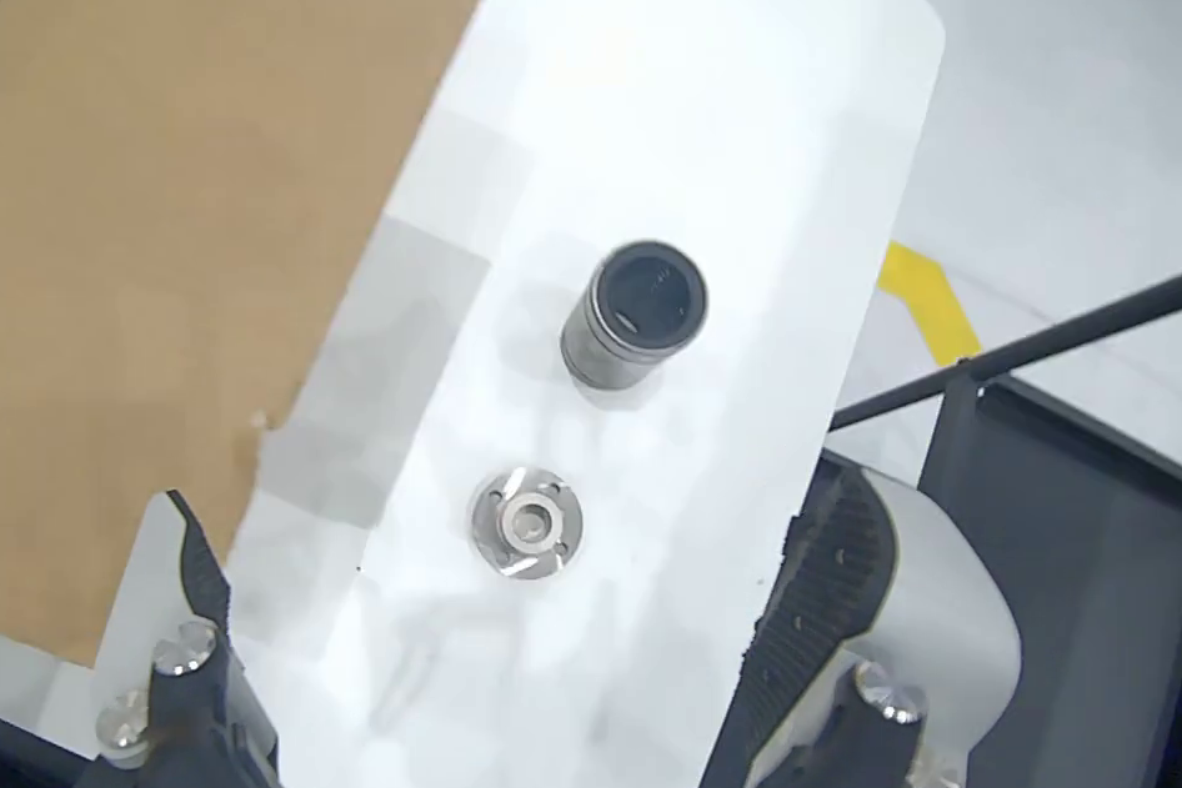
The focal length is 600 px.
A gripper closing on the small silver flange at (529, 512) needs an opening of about 6cm.
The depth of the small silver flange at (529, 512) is 31cm.
